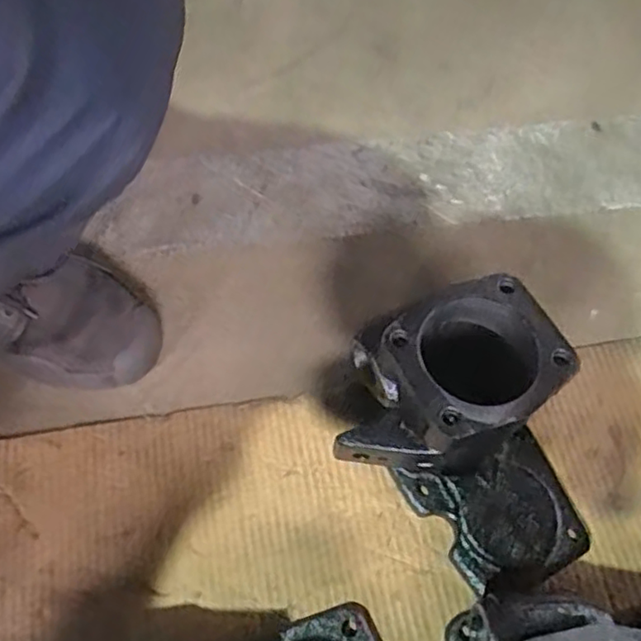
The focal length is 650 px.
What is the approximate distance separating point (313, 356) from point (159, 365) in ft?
0.410

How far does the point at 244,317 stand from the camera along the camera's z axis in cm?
55.2

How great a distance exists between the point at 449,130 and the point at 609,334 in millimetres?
236

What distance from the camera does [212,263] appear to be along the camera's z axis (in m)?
0.570

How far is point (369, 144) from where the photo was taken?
0.625 meters

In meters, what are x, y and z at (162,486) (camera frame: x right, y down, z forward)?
(-0.116, 0.122, 0.473)

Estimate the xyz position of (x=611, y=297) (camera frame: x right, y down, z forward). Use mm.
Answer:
(243, -19, 546)

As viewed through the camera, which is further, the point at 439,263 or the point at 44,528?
the point at 439,263

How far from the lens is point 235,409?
0.500 m

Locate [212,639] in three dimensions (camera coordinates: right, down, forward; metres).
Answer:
(-0.072, 0.212, 0.428)

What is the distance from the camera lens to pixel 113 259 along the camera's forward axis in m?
0.554

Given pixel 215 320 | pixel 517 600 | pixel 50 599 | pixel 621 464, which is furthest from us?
pixel 215 320

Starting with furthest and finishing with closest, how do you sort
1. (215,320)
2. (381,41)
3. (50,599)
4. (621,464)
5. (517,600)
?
1. (381,41)
2. (215,320)
3. (621,464)
4. (50,599)
5. (517,600)

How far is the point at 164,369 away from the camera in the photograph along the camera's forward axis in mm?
522

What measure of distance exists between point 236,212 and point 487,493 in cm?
32.1

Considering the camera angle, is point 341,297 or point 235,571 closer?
point 235,571

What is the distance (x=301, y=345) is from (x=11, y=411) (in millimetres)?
229

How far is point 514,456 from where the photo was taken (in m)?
0.480

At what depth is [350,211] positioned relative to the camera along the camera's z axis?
1.953 ft

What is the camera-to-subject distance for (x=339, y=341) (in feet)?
1.757

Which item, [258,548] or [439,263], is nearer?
[258,548]

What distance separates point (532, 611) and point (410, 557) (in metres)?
0.117

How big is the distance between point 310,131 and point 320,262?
147 mm
